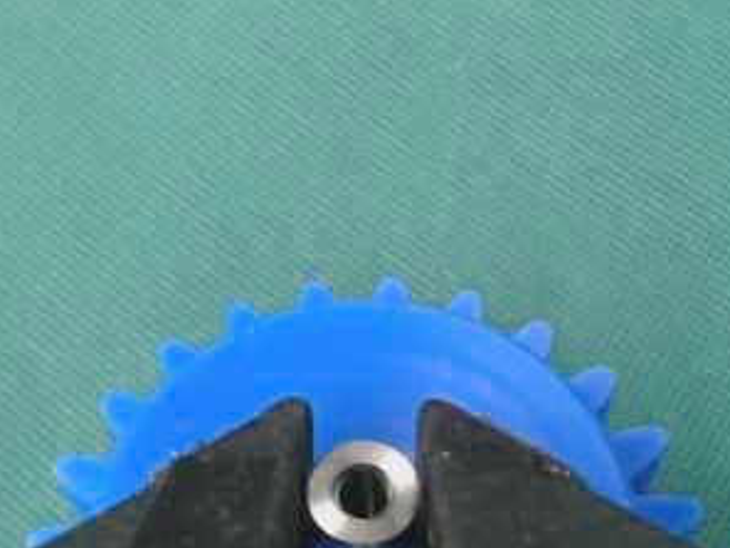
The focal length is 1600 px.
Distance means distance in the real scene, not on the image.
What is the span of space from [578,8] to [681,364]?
6.3 centimetres

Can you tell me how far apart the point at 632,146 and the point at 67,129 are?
8.6 cm

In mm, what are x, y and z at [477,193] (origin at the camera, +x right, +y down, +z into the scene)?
(17, -12, 239)

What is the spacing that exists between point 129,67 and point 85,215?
0.03 m

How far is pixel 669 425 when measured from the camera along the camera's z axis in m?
0.22

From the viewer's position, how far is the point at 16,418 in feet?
0.74

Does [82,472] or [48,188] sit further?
[48,188]

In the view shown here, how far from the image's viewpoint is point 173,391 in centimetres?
18.4

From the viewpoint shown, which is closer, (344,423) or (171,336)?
(344,423)

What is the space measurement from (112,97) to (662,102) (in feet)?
0.28

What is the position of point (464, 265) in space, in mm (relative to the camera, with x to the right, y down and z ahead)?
(15, -1, 234)

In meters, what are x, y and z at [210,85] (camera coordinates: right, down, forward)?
(-0.024, -0.029, 0.250)

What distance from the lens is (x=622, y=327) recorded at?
22.8cm

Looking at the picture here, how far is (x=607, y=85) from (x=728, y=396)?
54 millimetres

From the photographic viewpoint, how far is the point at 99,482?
0.19 m

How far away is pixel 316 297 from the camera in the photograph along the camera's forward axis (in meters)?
0.20

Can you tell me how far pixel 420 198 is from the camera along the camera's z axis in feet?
0.79

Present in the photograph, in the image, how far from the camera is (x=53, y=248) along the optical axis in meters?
0.24

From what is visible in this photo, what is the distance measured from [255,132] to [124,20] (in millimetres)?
30

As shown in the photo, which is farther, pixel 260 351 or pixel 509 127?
pixel 509 127

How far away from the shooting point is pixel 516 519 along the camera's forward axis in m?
0.12
